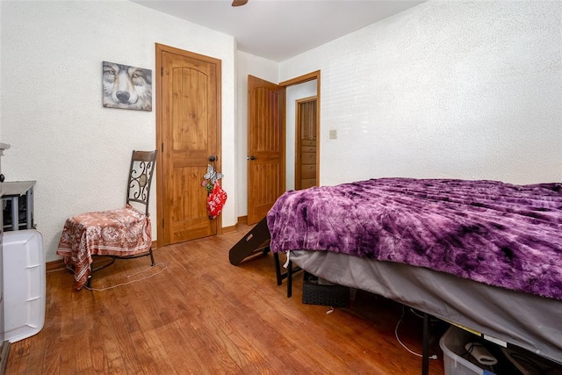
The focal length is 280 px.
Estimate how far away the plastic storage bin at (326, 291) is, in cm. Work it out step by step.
Edge pixels: (302, 287), (350, 293)
Real size ~ 32.2 cm
Apparent size = sqrt((350 - 302)**2 + (293 - 287)**2) = 48 px
Depth = focal length * real size / apparent size = 280 * 32.2 / 48 = 187.8 cm
